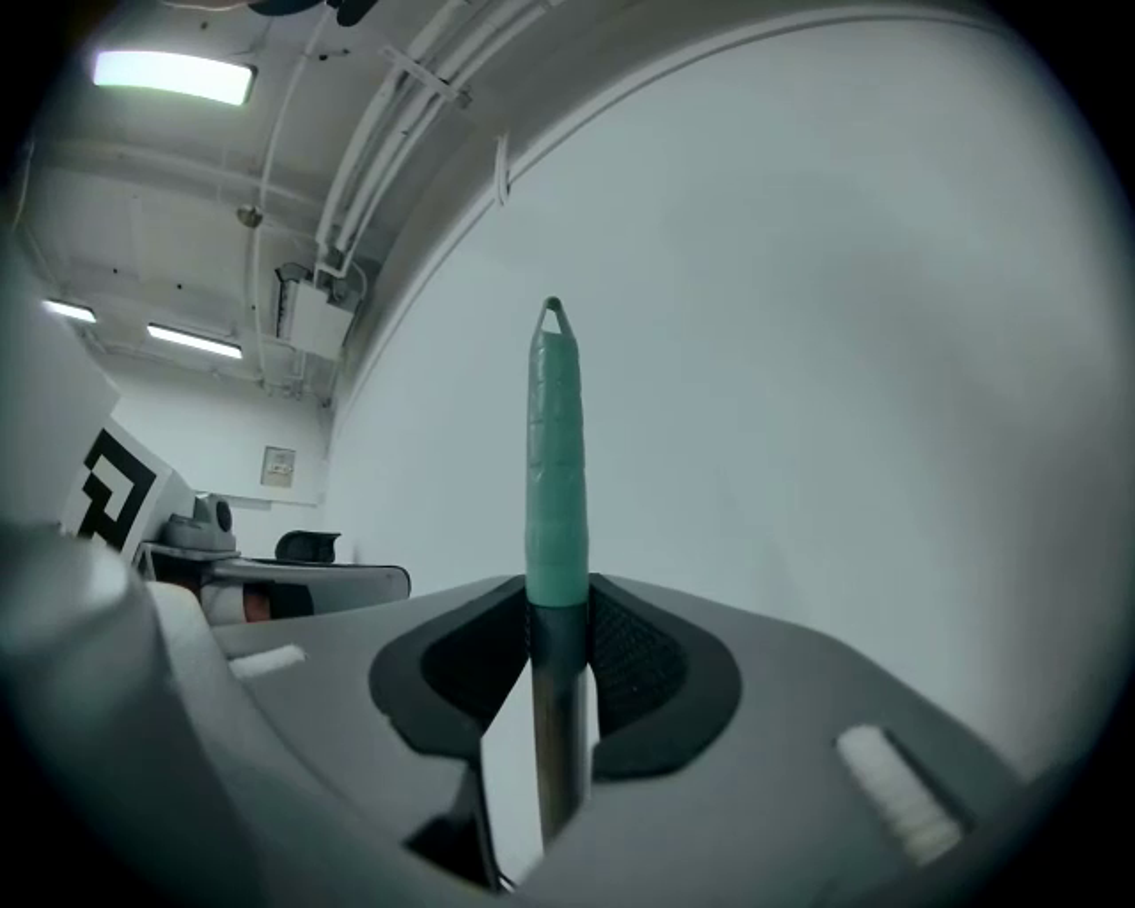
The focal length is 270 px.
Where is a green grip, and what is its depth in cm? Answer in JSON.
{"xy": [557, 486], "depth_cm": 9.1}
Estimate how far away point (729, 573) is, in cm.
15.5
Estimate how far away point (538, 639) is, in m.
0.08
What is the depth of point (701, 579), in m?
0.17
